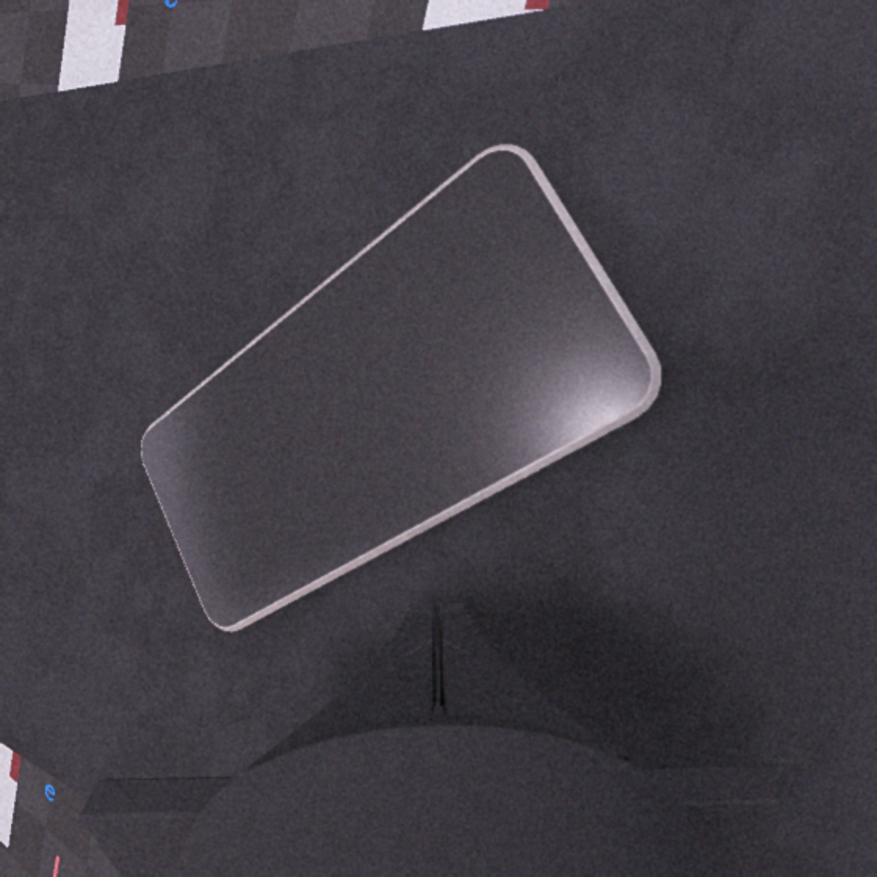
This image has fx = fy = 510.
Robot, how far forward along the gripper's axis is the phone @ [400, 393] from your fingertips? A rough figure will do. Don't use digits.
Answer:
three centimetres
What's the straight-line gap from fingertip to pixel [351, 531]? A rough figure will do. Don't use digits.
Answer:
three centimetres
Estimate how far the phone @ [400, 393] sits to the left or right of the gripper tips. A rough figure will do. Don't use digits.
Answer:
left one centimetre
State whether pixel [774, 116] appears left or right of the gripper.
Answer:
right
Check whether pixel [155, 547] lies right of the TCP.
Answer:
no
